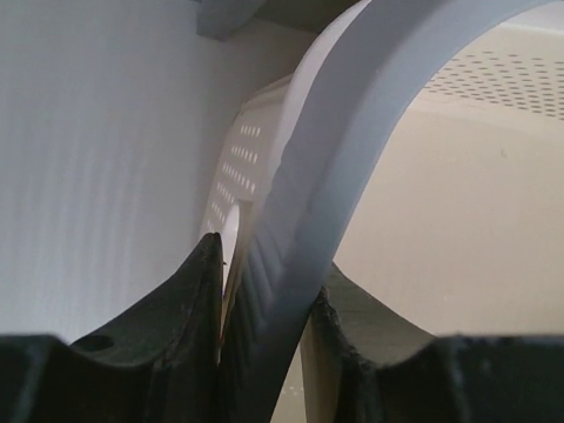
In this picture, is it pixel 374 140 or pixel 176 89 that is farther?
pixel 176 89

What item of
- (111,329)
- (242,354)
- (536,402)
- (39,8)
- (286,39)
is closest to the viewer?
(536,402)

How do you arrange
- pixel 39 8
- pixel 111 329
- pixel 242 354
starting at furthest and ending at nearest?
1. pixel 39 8
2. pixel 242 354
3. pixel 111 329

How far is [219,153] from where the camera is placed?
301 mm

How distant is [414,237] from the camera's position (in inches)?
13.22

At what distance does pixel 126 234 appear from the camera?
0.297m

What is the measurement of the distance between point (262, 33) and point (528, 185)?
206mm

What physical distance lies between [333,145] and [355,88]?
0.44 inches

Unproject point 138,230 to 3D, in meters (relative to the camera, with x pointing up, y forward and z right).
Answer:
(-0.011, 0.298, -0.086)

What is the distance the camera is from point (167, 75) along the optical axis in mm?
286

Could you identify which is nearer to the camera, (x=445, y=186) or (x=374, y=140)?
(x=374, y=140)

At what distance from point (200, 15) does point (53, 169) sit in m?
0.119

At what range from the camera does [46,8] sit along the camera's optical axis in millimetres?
266

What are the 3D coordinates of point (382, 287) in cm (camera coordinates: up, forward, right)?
(-4.9, 33.8, 6.6)

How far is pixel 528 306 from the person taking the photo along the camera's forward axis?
370mm

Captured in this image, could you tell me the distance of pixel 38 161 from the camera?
0.913 ft

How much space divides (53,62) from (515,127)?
288 mm

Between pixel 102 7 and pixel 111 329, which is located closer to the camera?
pixel 111 329

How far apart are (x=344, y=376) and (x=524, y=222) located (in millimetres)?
329

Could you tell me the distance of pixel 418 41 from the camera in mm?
88

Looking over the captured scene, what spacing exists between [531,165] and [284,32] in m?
0.189

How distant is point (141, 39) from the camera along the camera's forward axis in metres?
0.279

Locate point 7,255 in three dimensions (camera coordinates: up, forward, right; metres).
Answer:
(-0.025, 0.283, -0.156)
